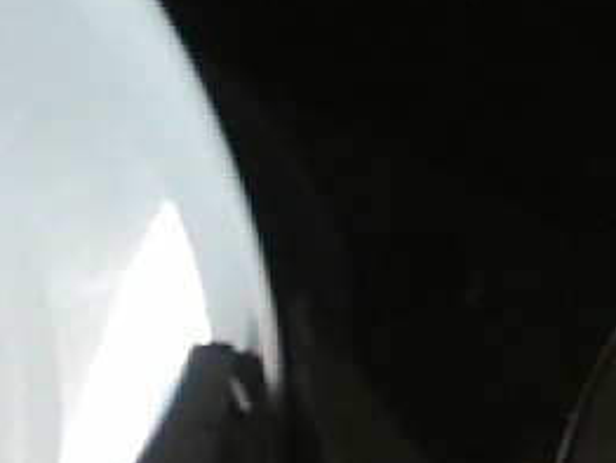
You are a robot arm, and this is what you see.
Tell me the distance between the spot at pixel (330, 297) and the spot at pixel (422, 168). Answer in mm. The distance is about 29 millimeters.
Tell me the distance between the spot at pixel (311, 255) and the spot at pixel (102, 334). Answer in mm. The distance is about 84 millimeters.
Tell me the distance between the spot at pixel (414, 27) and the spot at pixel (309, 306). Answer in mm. The distance is about 56 millimeters.
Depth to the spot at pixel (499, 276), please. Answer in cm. The spot at pixel (499, 276) sits about 21.2 centimeters away.
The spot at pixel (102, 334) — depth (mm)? Estimated at 134 millimeters.
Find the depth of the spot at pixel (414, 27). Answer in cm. Roughly 21.5 centimeters from the viewpoint.
